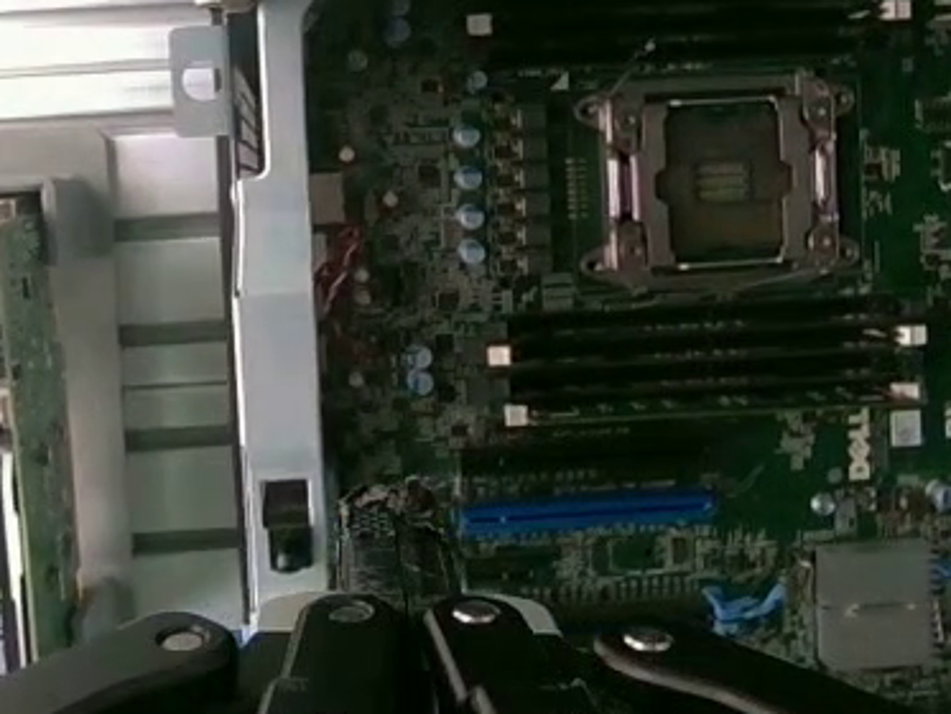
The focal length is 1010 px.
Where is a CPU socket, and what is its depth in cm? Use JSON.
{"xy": [720, 164], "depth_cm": 36.0}
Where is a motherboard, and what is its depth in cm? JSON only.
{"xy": [710, 248], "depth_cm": 36.1}
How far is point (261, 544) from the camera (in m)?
0.211
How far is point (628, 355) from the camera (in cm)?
36.1
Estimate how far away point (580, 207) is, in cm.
36.1
